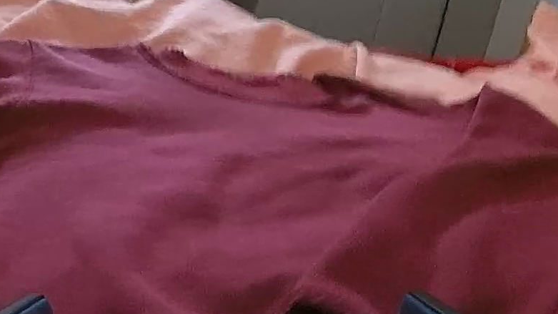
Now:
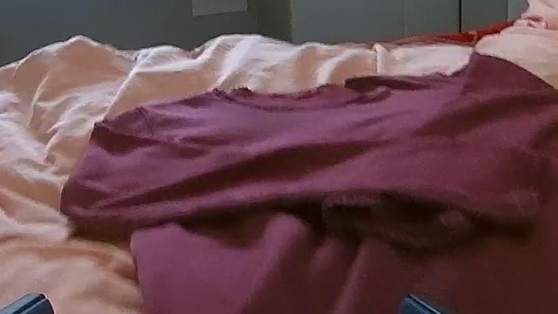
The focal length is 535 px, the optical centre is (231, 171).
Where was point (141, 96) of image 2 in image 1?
[44, 31]
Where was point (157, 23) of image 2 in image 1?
out of view
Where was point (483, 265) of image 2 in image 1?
out of view
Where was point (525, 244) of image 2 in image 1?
out of view
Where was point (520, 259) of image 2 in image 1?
out of view
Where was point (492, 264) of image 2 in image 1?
out of view
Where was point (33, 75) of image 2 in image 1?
out of view
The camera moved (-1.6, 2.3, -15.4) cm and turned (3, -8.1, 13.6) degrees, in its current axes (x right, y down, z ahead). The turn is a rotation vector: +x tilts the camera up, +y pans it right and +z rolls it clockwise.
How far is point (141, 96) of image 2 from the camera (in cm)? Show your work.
Same point in image 1: (44, 31)
Lens distortion: too large to triangulate
Depth by eye ≈ 59.9 cm
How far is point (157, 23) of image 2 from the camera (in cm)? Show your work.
Same point in image 1: out of view, so can't triangulate
Depth by eye ≈ 223.6 cm
